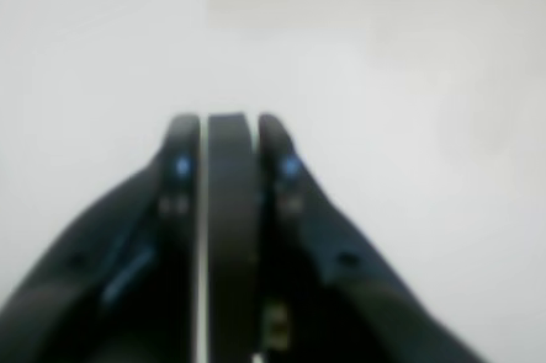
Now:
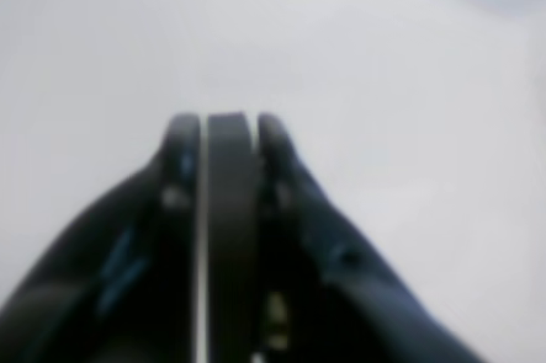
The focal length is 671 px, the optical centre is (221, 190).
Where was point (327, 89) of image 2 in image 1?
out of view
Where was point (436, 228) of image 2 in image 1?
[45, 16]
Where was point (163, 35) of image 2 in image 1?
out of view
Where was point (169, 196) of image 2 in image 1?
on the gripper
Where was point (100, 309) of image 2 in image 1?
on the gripper
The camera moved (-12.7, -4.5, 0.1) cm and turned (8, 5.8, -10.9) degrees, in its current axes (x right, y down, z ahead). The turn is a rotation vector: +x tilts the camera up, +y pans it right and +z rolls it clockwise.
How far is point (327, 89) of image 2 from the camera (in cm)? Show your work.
Same point in image 1: out of view, so can't triangulate
Estimated depth ≈ 21.0 cm
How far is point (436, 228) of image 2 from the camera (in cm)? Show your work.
Same point in image 1: (45, 16)
Lens distortion: small
Corrected for the turn = (45, 16) rotated by (-8, -5.8, 10.9) degrees = (5, 73)
Parallax in x = 5 - 436 = -431 px
Pixels from centre = 5 - 221 = -216 px
Depth = (focal length * move right - pixels from centre * move ahead) / parallax = (671 * (-12.7) - (-216) * 0.1) / (-431) = (-8521.7 - (-21.6)) / (-431) = -8500.1 / (-431) = 19.7 cm
